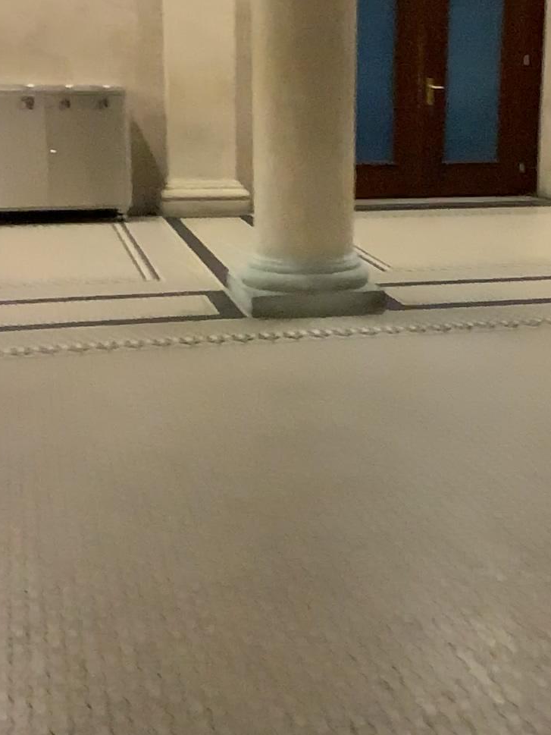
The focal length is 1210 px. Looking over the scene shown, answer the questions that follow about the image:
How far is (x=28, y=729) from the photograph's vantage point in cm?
255

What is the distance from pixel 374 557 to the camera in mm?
3311

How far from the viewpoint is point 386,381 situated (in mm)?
4951

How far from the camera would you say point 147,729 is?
254 centimetres

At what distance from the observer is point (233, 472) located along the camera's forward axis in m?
3.95

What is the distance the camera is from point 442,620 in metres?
2.97

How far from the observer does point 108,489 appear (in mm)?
3815

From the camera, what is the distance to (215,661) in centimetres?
280

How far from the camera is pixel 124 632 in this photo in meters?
2.93
